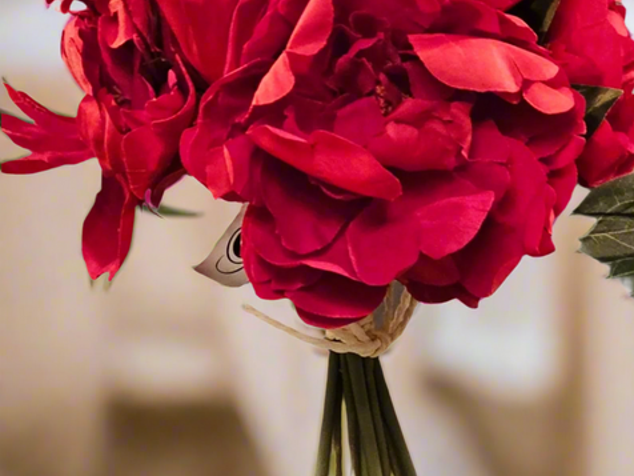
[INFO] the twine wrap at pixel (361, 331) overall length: 6.4 centimeters
